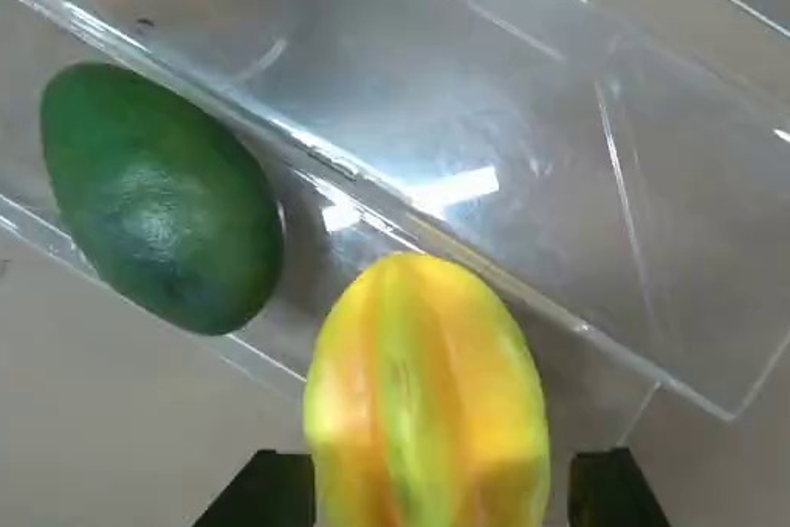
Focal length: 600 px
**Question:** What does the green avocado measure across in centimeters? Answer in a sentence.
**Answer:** Edge to edge, the green avocado spans 5.7 centimetres.

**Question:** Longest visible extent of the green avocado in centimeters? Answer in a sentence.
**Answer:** The maximum extent of the green avocado is roughly 8.1 centimetres.

